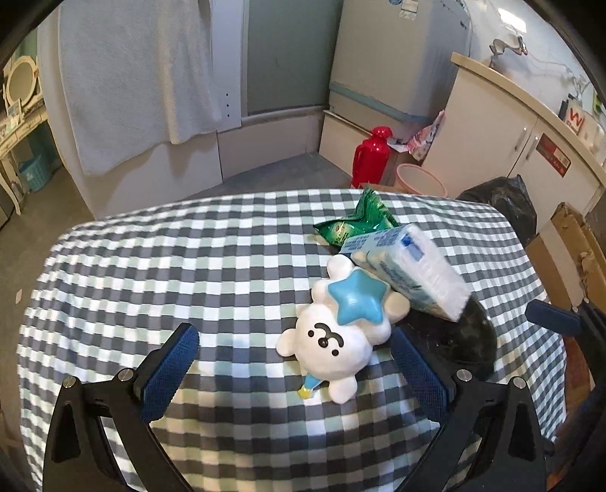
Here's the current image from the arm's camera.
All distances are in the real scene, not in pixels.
Q: How long would a straight line from the point at (x=194, y=108) to the point at (x=335, y=438) be?
A: Approximately 91.7cm.
Q: Give me the range from the camera to the point at (x=135, y=330).
A: Approximately 12.6cm.
Q: Say the depth of the point at (x=342, y=321).
A: Approximately 10.5cm.
Q: Please compare the point at (x=194, y=108) and the point at (x=244, y=229) and say which is nearer to the camera.
A: The point at (x=244, y=229).
